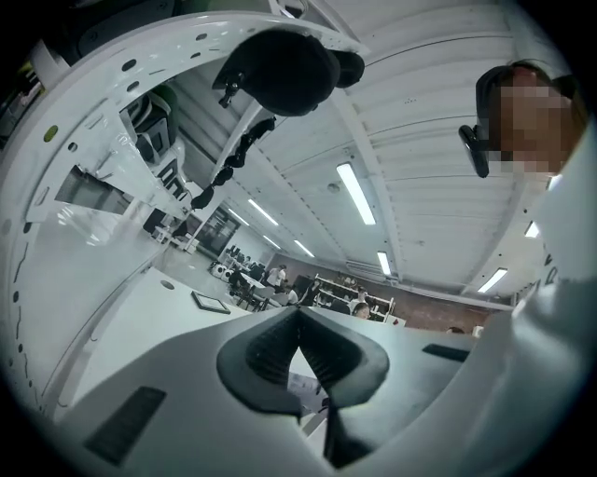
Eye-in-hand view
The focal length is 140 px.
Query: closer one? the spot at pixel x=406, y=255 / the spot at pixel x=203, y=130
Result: The spot at pixel x=203, y=130.
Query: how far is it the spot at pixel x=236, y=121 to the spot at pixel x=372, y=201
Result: ~2.42 meters.
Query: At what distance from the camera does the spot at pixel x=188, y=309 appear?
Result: ~0.36 meters.
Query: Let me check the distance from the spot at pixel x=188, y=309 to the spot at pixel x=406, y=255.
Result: ~4.06 meters.
